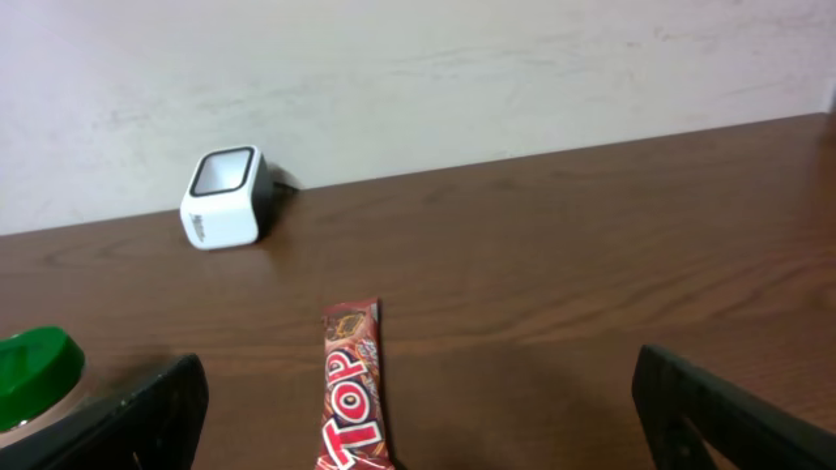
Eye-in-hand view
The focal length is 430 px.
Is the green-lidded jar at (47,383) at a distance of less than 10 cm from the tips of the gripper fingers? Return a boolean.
False
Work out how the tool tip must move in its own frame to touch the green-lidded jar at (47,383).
21.4 cm to the left, 11.0 cm down, 11.2 cm forward
